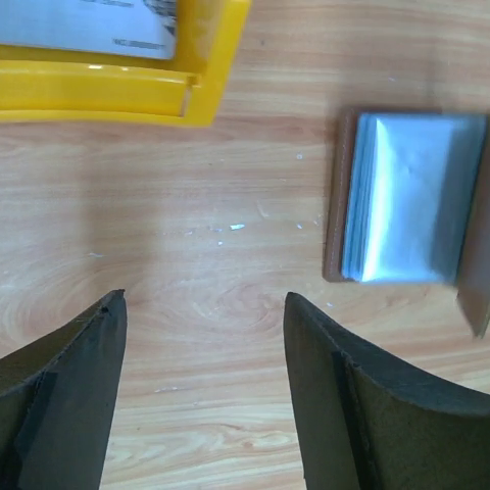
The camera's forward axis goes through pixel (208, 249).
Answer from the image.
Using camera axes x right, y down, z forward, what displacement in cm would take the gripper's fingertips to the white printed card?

[-5.8, -11.8, 4.7]

